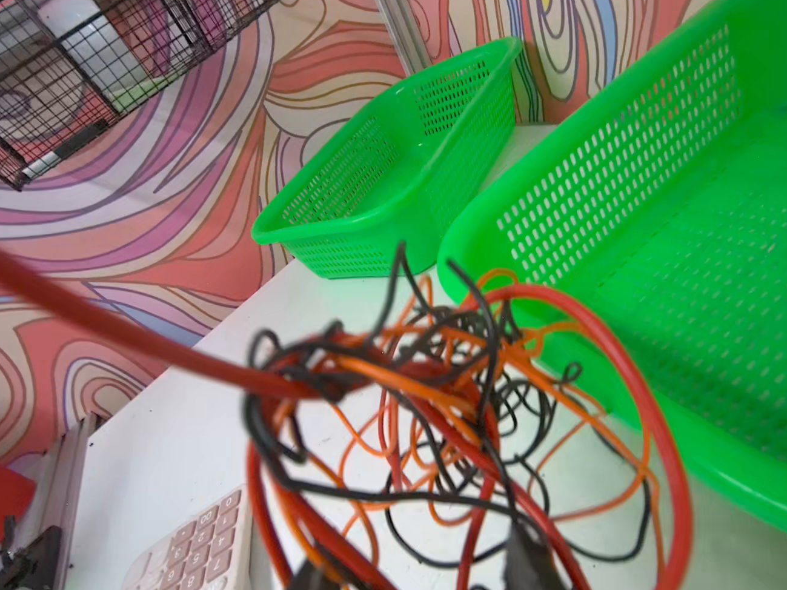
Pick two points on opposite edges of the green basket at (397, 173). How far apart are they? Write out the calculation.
Actual size ≈ 32.6 cm
Edge pixels: (314, 272), (512, 65)
Size in the image = √((512 - 314)² + (272 - 65)²) = 286 px
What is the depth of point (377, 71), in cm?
68.6
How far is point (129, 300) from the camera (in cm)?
59.6
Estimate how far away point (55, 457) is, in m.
0.56
